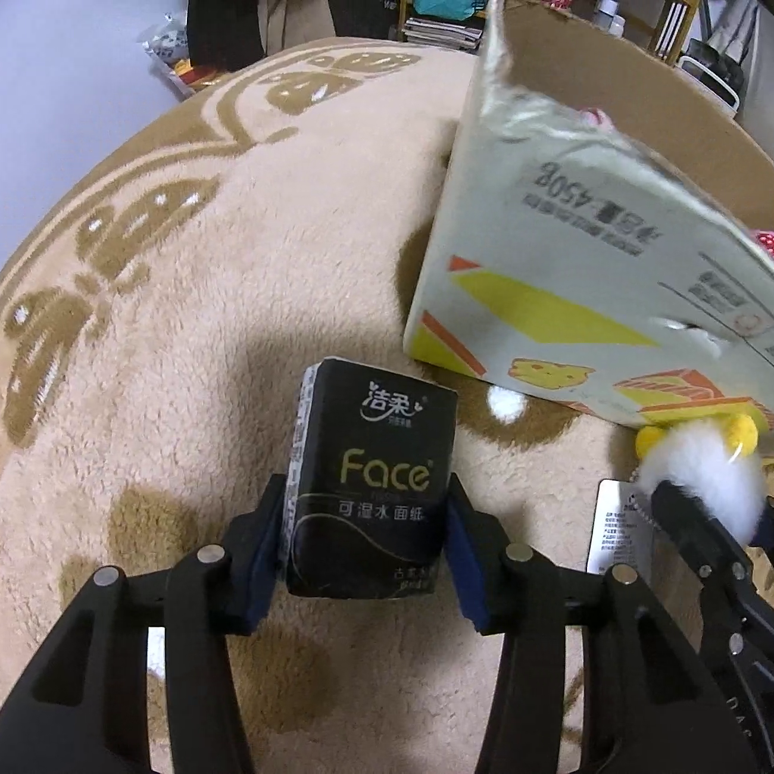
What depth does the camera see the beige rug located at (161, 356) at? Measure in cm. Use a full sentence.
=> The range from the camera to the beige rug located at (161, 356) is 14 cm.
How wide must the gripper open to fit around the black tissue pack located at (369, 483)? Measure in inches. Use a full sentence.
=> The black tissue pack located at (369, 483) is roughly 2 in across.
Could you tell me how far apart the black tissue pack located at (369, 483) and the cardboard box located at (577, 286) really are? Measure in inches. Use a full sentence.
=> The actual distance between the black tissue pack located at (369, 483) and the cardboard box located at (577, 286) is close to 3 in.
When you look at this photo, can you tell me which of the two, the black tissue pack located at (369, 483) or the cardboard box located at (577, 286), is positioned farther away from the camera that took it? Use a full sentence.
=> Of the black tissue pack located at (369, 483) and the cardboard box located at (577, 286), the one with the larger depth is the black tissue pack.
